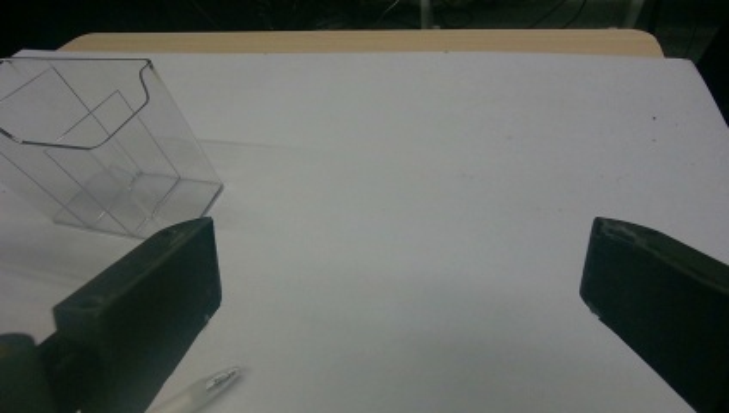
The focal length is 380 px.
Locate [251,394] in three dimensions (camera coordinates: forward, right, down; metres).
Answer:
(0.179, -0.054, 0.091)

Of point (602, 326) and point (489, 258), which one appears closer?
point (602, 326)

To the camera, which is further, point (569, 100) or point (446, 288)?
point (569, 100)

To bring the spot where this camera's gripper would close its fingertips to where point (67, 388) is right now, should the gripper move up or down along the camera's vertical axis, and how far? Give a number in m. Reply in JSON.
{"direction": "down", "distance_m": 0.019}

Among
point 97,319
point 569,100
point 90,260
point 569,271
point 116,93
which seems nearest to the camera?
point 97,319

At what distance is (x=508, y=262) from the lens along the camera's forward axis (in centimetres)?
20.5

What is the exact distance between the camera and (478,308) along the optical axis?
191mm

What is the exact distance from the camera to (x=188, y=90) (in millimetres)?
386

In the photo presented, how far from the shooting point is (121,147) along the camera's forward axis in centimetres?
19.6

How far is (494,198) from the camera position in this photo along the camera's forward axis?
236 mm

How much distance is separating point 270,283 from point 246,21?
1590mm

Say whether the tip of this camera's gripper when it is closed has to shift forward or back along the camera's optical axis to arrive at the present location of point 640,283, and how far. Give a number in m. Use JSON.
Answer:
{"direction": "back", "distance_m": 0.042}

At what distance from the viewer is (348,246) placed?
8.97 inches

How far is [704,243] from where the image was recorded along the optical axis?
0.195 metres

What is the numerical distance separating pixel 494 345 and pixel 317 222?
0.127 m

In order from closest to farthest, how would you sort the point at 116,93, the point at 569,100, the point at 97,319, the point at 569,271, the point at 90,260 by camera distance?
the point at 97,319 < the point at 569,271 < the point at 116,93 < the point at 90,260 < the point at 569,100

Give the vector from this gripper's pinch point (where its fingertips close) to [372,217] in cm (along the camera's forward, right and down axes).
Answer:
(12.8, -0.3, 0.1)

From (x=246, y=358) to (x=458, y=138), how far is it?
20.2 cm

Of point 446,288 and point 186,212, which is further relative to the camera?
point 186,212

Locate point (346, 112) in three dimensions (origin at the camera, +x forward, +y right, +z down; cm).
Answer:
(31.9, -1.5, -8.0)

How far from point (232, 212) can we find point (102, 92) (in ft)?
0.357

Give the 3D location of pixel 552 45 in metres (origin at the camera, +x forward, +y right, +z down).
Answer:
(0.373, 0.190, -0.161)

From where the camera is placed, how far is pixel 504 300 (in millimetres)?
192

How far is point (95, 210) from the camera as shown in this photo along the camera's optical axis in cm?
23.8

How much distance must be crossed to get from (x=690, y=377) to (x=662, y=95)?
291mm

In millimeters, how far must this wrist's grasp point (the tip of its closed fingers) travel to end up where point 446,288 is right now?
103

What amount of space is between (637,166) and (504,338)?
0.488 feet
